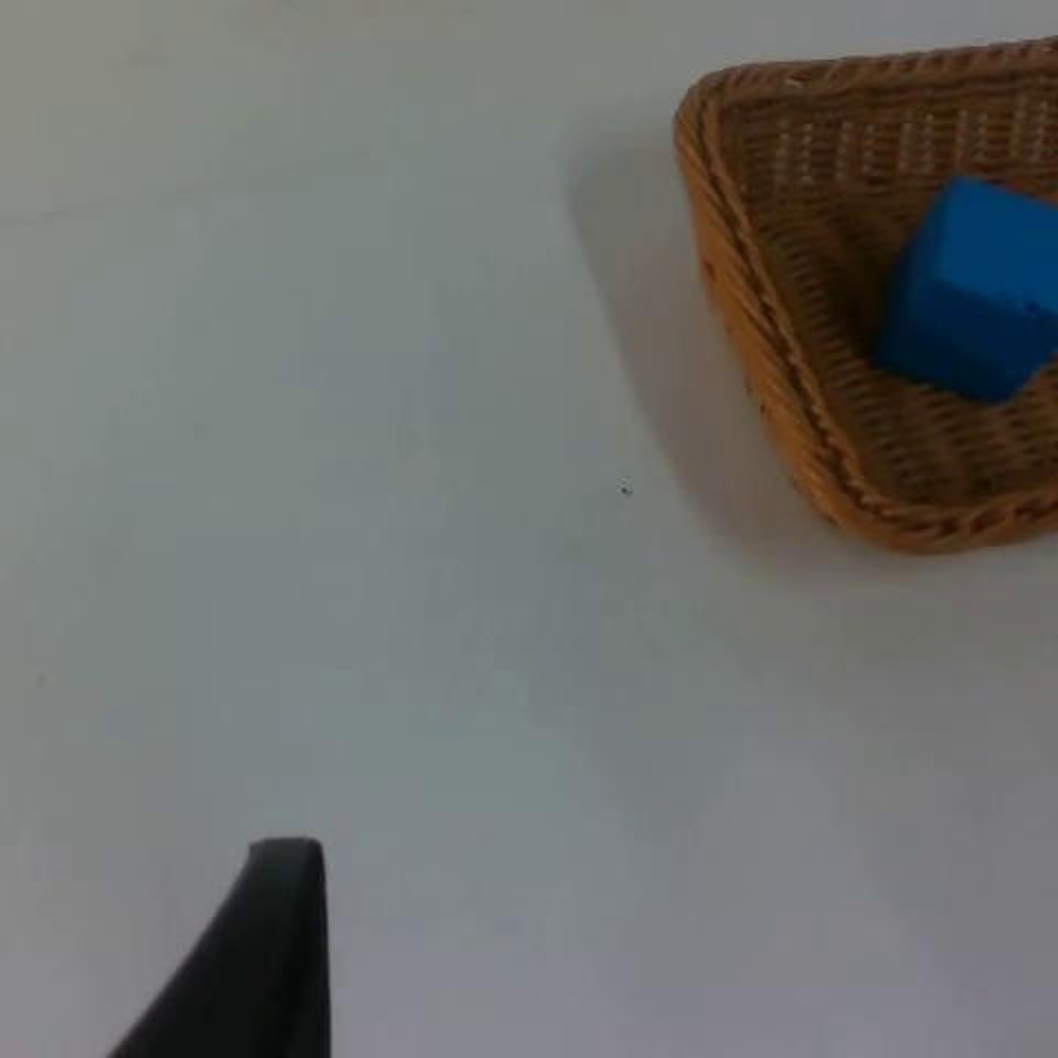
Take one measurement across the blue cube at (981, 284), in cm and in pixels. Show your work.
True span ≈ 7.1 cm
Opposite edges: (953, 391), (1008, 189)
Apparent span = √((1008 − 953)² + (391 − 189)²) = 209 px
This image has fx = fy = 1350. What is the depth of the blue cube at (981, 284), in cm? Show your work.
Distance = focal length × true span / apparent span = 1350 × 7.1 / 209 = 45.9 cm
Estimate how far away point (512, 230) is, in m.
0.54
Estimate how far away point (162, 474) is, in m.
0.47
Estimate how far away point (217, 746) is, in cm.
42.9
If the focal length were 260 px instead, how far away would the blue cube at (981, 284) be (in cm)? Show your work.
Distance = focal length × true span / apparent span = 260 × 7.1 / 209 = 8.8 cm
